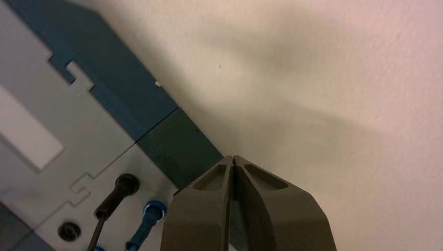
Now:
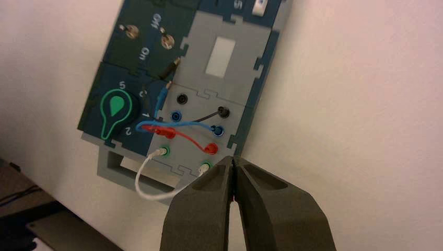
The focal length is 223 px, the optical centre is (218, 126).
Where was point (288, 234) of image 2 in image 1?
on the gripper
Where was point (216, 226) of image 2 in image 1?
on the gripper
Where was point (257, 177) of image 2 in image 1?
on the gripper
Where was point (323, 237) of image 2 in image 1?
on the gripper
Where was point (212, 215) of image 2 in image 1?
on the gripper
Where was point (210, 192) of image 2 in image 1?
on the gripper
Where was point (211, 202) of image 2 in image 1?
on the gripper
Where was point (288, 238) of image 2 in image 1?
on the gripper
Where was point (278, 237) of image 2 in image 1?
on the gripper
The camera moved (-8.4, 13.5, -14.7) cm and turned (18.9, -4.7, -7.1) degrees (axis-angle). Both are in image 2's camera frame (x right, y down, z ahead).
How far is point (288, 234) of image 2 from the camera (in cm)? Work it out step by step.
Same point in image 1: it moves with the camera, so can't triangulate
Estimated depth ≈ 6.9 cm
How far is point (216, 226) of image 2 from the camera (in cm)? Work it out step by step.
Same point in image 1: it moves with the camera, so can't triangulate
Estimated depth ≈ 6.9 cm
